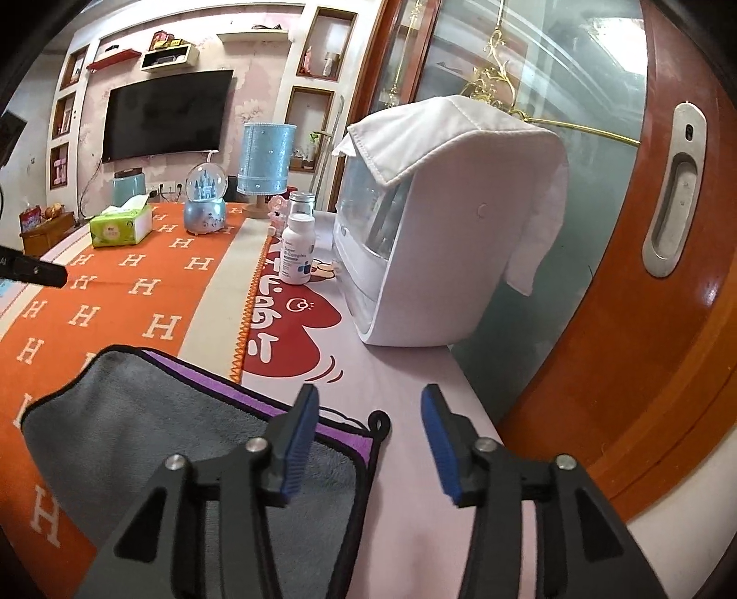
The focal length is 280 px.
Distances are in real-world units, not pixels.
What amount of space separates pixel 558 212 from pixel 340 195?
30.9cm

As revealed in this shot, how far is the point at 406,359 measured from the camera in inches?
13.26

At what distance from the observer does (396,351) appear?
34.5 cm

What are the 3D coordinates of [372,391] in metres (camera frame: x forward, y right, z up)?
(0.283, 0.003, -0.077)

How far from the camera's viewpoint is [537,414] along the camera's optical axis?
0.246m

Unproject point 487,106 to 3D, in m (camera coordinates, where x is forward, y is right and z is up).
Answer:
(0.188, 0.108, 0.193)

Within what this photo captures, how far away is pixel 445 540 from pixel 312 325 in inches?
11.05

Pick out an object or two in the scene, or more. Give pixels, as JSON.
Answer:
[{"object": "glass sliding door", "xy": [681, 193]}]

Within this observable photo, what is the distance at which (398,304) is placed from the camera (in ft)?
0.936

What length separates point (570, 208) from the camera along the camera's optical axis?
23.7cm

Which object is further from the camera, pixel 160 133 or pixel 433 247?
pixel 160 133

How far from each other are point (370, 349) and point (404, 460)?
0.146 metres

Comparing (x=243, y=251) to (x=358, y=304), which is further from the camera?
(x=243, y=251)

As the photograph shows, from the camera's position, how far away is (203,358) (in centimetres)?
25.6

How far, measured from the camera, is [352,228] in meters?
0.336

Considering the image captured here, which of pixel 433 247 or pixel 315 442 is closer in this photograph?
pixel 315 442

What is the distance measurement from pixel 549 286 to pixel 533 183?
11.7cm

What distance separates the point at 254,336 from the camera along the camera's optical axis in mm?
308
